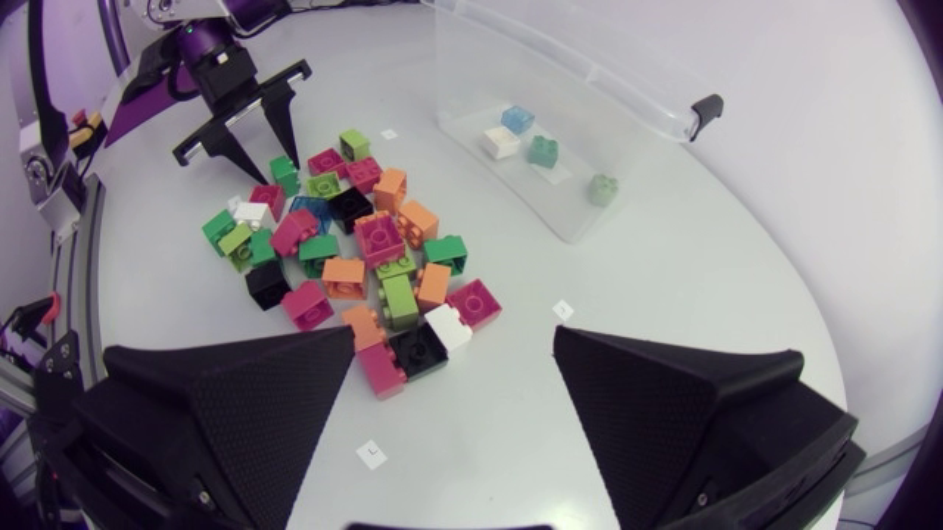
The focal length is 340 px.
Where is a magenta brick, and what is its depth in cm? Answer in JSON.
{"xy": [473, 301], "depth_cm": 25.3}
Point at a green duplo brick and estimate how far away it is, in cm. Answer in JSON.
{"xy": [221, 225], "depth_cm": 24.7}
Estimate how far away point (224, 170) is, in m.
0.33
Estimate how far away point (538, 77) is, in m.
0.23
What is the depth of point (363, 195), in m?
0.29
